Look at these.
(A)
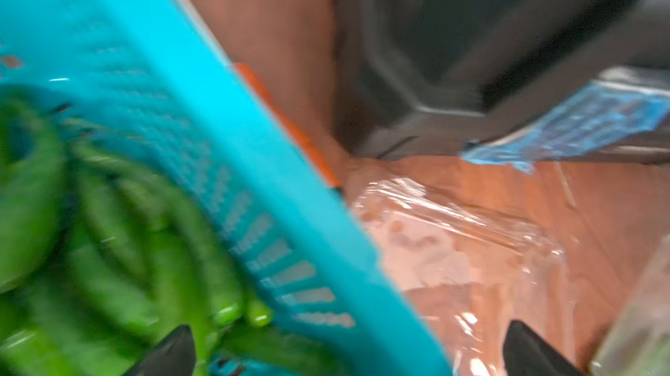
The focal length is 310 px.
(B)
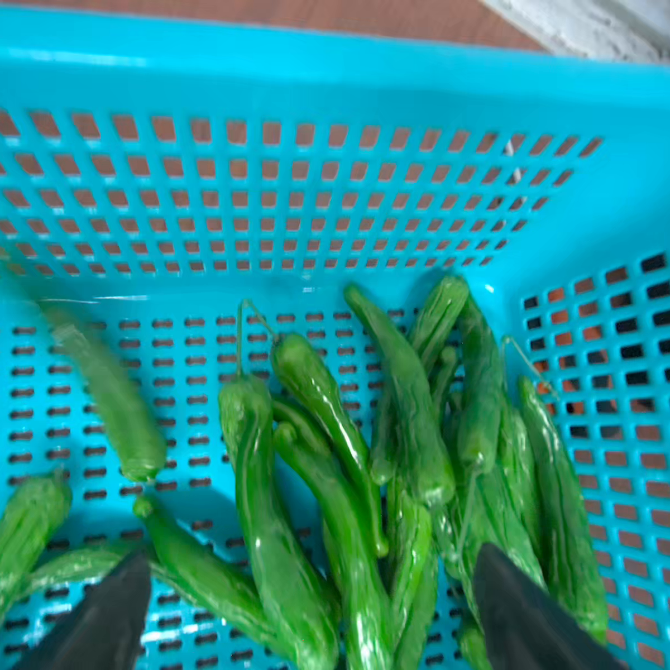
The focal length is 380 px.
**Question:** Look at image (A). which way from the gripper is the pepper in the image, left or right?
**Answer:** Left

